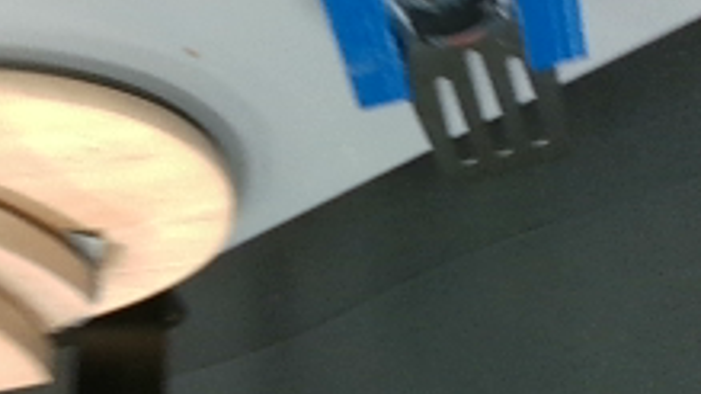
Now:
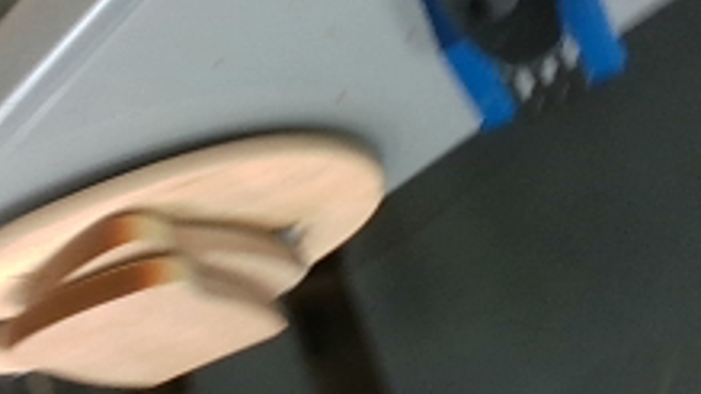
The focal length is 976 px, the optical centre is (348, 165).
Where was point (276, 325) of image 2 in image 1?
[37, 371]
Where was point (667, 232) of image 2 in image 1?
[605, 392]
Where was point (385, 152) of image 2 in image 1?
[251, 165]
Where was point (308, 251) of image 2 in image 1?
[115, 279]
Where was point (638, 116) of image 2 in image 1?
[600, 242]
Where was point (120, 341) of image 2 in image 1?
out of view
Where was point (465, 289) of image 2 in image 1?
out of view
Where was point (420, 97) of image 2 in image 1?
[306, 92]
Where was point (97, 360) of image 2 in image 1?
out of view
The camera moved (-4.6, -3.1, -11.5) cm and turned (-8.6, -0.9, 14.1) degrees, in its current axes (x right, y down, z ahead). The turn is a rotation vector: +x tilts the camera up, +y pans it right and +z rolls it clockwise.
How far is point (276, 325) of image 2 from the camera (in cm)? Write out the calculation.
In image 1: (37, 371)
Lens distortion: small
Corrected for the turn = (37, 371) rotated by (8.6, 0.9, -14.1) degrees = (101, 288)
Parallax in x = 101 - 276 = -175 px
Pixels from centre = 101 - 348 = -247 px
Depth = (focal length · move right - pixels from centre · move ahead) / parallax = (976 · (-4.6) - (-247) · (-11.5)) / (-175) = (-4489.6 - 2840.5) / (-175) = -7330.1 / (-175) = 41.9 cm
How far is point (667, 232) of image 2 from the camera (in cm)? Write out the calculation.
In image 1: (605, 392)
Lens distortion: small
Corrected for the turn = (605, 392) rotated by (8.6, 0.9, -14.1) degrees = (646, 174)
Parallax in y = 174 - 232 = -58 px
Pixels from centre = 174 - 165 = 9 px
Depth = (focal length · move down - pixels from centre · move ahead) / parallax = (976 · (-3.1) - 9 · (-11.5)) / (-58) = (-3025.6 - (-103.5)) / (-58) = -2922.1 / (-58) = 50.4 cm
